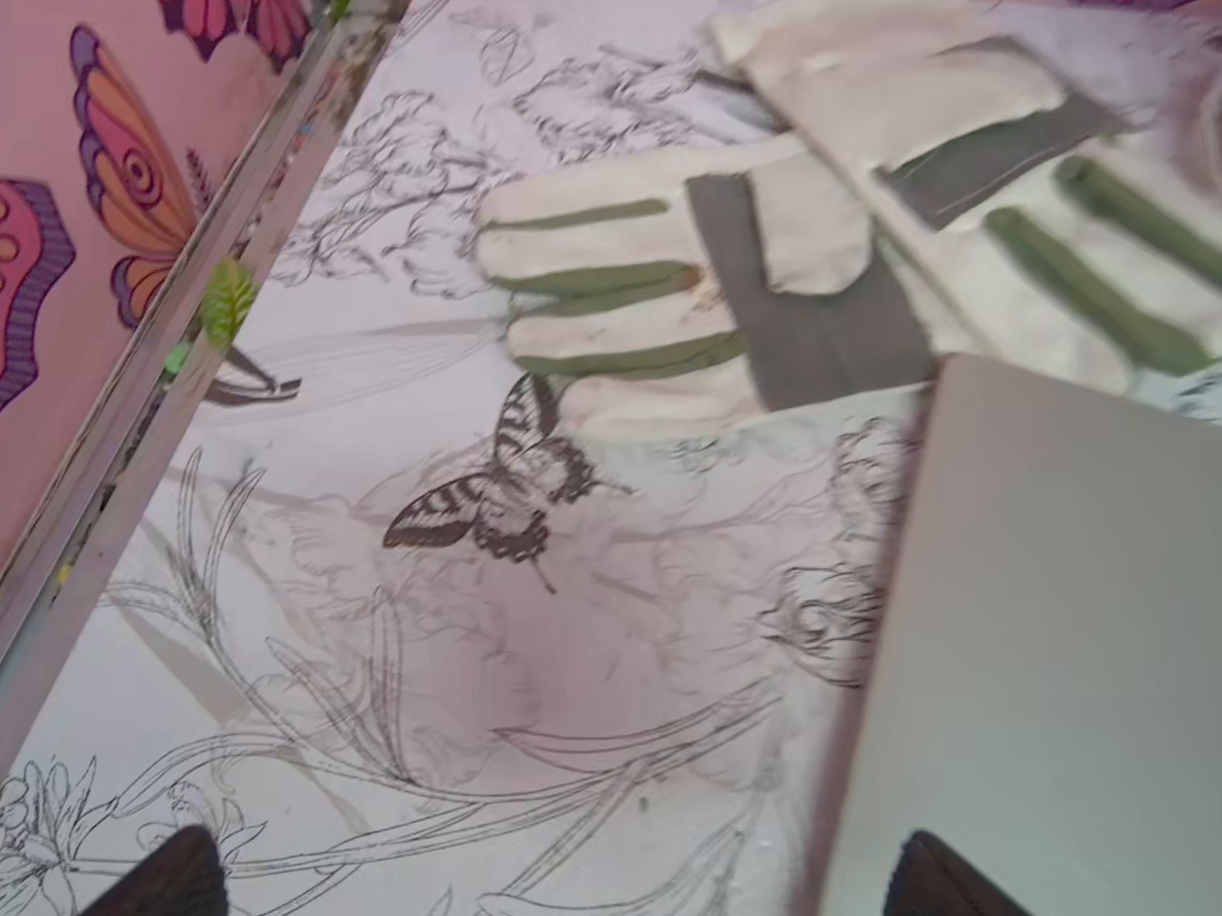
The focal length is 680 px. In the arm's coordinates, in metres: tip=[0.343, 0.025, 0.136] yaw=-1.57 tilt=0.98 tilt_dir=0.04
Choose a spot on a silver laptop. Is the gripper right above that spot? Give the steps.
Silver laptop: at (1208, 707)
Going straight down, the gripper lands at: (583, 878)
Error right in the picture ≈ 0.190 m
Error up in the picture ≈ 0.042 m
Picture right, in the arm's axes = (cos(yaw), sin(yaw)) = (cos(-1.57), sin(-1.57)) = (0.001, -1.000)
Picture up, in the arm's axes = (-sin(yaw), cos(yaw)) = (1.000, 0.001)
Move = error right × picture right + error up × picture up = 0.190 × (0.001, -1.000) + 0.042 × (1.000, 0.001) = (0.042, -0.190) m
Goal = tip + move = (0.343, 0.025) + (0.042, -0.190) = (0.385, -0.165) m
Distance to move = √(0.042² + (-0.190)²) = 0.195 m
Lined up (within 0.02 m)? 0.195 ≥ 0.02, so no
